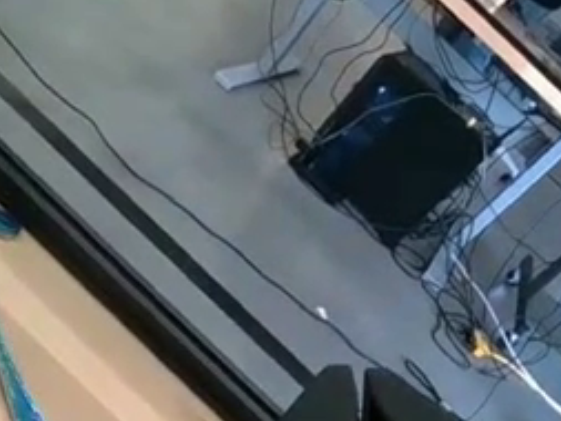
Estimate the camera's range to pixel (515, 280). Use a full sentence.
The estimated depth of pixel (515, 280) from the camera is 2.78 m.
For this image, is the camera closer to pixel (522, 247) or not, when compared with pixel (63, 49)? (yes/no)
No.
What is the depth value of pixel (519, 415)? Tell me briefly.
The image puts pixel (519, 415) at a depth of 2.22 m.
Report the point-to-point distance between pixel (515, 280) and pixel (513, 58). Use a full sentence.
The actual distance between pixel (515, 280) and pixel (513, 58) is close to 0.95 m.
